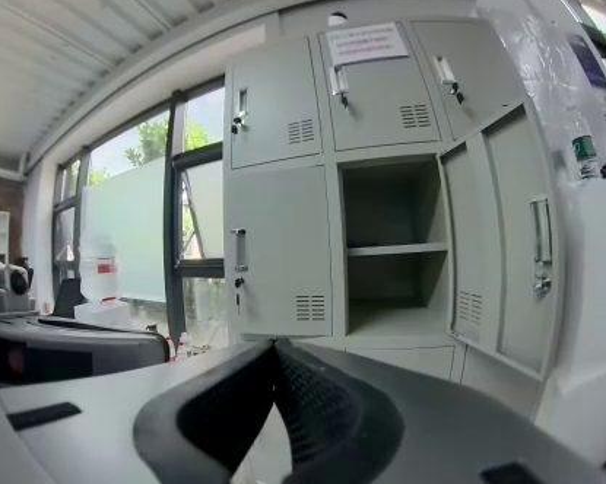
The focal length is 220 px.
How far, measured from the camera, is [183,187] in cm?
151.5

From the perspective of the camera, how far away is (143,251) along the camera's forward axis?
1622 millimetres

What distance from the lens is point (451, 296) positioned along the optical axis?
1.474 ft

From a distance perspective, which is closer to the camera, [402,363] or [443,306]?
[402,363]

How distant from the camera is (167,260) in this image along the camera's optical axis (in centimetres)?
145.0

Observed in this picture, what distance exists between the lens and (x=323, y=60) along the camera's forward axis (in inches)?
20.59

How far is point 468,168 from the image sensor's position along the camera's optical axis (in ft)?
1.271

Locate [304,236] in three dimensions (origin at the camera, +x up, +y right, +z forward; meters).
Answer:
(0.012, 0.004, 0.525)

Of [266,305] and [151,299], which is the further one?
[151,299]

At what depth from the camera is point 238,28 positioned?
1.072 m

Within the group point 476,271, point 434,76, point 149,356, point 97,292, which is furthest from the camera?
point 97,292

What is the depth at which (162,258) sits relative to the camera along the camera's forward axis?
61.54 inches

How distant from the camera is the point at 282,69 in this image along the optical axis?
55.0cm

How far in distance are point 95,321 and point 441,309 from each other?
171.0 cm

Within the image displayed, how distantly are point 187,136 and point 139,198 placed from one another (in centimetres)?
72.8

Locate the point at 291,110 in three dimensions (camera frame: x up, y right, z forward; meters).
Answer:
(0.360, -0.026, 0.543)

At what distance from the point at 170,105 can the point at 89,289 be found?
1.566m

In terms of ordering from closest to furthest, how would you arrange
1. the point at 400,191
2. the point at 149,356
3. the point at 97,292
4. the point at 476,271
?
1. the point at 149,356
2. the point at 476,271
3. the point at 400,191
4. the point at 97,292

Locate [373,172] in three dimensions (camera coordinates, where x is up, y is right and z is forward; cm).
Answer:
(19.6, 20.3, 60.7)

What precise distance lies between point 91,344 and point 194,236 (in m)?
1.602

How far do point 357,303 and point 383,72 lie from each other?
75.1 cm

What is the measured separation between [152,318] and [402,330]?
1.937m

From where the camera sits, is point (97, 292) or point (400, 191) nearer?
point (400, 191)
